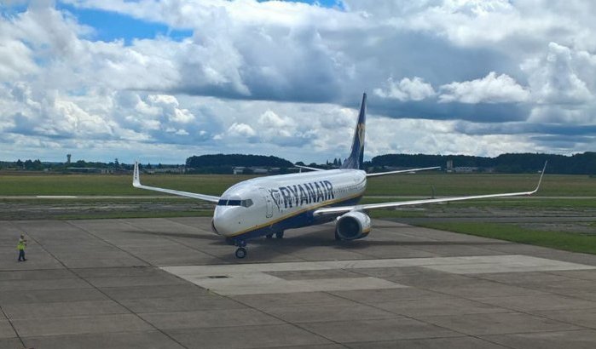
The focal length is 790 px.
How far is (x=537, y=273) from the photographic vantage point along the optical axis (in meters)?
35.1

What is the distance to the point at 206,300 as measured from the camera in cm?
2773

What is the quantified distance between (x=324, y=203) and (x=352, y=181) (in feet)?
26.5

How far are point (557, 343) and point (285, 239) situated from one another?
94.4 ft

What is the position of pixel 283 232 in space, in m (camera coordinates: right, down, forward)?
(-0.93, 3.73, 50.50)

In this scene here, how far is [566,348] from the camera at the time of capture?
20.5 m

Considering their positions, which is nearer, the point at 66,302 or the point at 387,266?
the point at 66,302

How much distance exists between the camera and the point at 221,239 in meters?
48.4

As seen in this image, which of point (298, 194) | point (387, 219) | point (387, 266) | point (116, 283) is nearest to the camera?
point (116, 283)

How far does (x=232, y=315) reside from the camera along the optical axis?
25078 millimetres

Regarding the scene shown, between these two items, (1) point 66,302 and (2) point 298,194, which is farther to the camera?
(2) point 298,194

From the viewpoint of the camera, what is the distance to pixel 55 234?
167 feet

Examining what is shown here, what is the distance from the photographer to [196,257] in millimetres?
40094

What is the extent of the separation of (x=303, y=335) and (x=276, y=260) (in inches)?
686

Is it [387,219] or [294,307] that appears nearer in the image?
[294,307]

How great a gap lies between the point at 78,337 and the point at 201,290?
8707mm

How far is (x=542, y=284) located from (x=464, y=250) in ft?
39.3

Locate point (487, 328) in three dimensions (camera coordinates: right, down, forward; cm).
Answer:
(556, 452, 2325)

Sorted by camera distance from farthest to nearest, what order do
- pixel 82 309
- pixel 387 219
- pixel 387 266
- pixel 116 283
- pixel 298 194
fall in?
pixel 387 219 → pixel 298 194 → pixel 387 266 → pixel 116 283 → pixel 82 309

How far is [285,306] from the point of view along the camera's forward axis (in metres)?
26.8

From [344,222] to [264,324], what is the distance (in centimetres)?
2359

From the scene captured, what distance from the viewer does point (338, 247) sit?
4547 cm

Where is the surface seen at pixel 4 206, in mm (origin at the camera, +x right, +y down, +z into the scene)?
(-29322, 3196, 79062)
